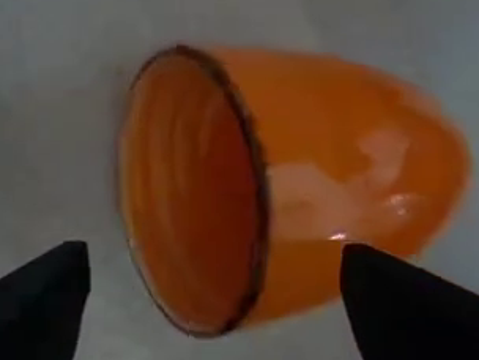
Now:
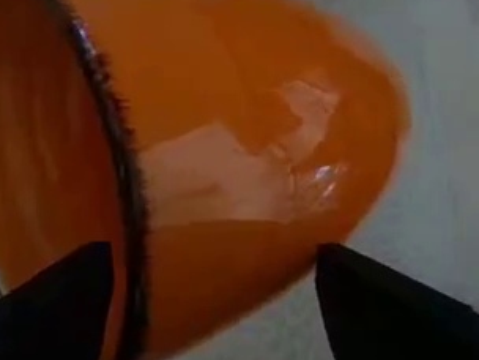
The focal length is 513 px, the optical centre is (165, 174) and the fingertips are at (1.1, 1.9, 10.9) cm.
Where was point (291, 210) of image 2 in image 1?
[368, 231]
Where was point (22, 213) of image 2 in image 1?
[161, 223]
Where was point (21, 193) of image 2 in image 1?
[162, 208]
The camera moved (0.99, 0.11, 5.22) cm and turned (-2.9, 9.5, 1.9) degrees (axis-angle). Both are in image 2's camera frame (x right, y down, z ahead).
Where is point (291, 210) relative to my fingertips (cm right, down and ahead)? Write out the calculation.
In image 1: (368, 231)
Lens distortion: small, but the point shifts too little to triangulate reliably
Estimated depth ≈ 9.5 cm
Right of the camera = (x - centre x) · depth / focal length = (291 - 165) · 9.5 / 513 = 2.3 cm
Down from the camera = (y - centre y) · depth / focal length = (210 - 174) · 9.5 / 513 = 0.7 cm
From the fingertips = (right, down, depth) - fingertips = (2.3, 0.7, 9.5) - (1.1, 1.9, 10.9) = (1.2, -1.2, -1.4) cm
If I closed now, would that point be between the fingertips? maybe
